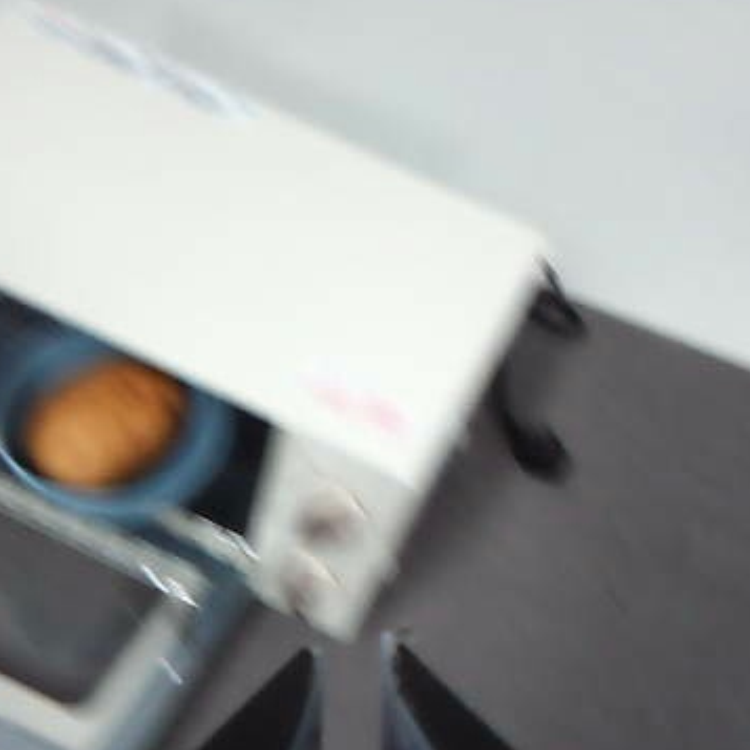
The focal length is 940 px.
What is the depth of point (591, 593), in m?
0.664
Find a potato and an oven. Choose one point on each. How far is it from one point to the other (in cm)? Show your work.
Potato: pixel (101, 421), depth ≈ 49.4 cm
Oven: pixel (202, 238), depth ≈ 48.1 cm
Offset across the image ≈ 10.7 cm
Depth offset = 49.4 - 48.1 = 1.3 cm
Straight-line distance = √(offset across the image² + depth offset²) = √(10.7² + 1.3²) = 10.8 cm
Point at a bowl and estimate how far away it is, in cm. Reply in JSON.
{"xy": [206, 465], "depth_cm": 50.9}
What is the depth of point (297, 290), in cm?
47.5
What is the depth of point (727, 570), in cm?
69.9
